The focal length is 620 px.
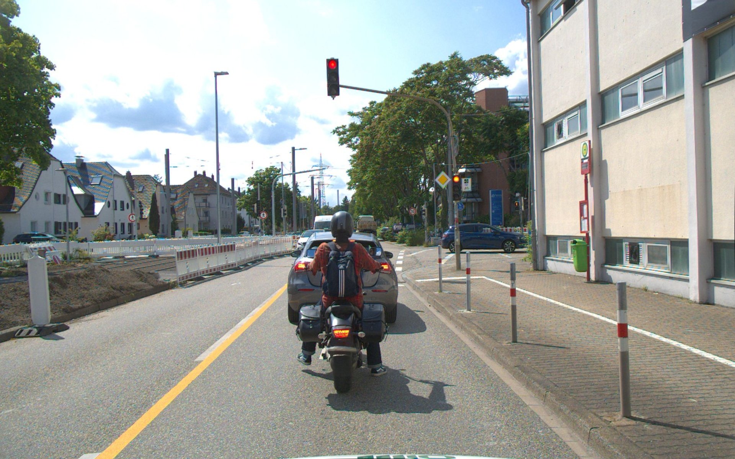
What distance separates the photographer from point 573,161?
16369 mm

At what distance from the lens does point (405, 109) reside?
165 ft

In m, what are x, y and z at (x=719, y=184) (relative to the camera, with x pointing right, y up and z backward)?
(5.60, 0.63, -10.01)

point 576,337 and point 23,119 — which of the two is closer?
point 576,337

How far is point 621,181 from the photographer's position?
13556mm

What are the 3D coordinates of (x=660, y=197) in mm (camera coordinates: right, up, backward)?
(5503, 524, -11859)

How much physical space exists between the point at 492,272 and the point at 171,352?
40.4 feet

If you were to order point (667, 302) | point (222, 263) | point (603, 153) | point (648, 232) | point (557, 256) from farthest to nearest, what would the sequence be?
1. point (222, 263)
2. point (557, 256)
3. point (603, 153)
4. point (648, 232)
5. point (667, 302)

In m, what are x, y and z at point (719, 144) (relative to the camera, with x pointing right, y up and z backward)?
(5.58, 1.25, -9.97)

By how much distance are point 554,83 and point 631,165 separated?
17.6 ft

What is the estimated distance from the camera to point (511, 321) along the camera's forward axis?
30.5 feet

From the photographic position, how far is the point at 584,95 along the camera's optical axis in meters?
15.5

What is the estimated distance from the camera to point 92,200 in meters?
74.6

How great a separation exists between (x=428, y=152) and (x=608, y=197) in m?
46.2

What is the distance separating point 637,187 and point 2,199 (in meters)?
58.1

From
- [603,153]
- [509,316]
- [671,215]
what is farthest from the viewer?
[603,153]

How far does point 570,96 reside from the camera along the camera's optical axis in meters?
16.4

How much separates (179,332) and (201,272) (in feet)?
38.8

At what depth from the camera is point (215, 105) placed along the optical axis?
95.3 ft

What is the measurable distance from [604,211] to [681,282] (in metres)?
3.56

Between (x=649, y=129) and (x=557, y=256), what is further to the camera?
(x=557, y=256)

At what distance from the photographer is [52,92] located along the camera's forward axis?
87.0 ft

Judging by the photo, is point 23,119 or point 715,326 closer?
point 715,326
